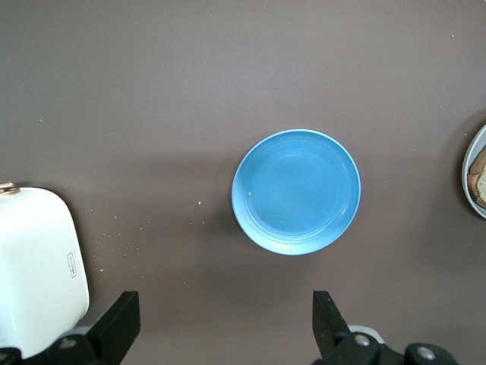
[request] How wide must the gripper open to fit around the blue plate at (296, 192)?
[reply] 19.9 centimeters
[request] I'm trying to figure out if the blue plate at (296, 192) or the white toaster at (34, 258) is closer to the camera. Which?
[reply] the white toaster
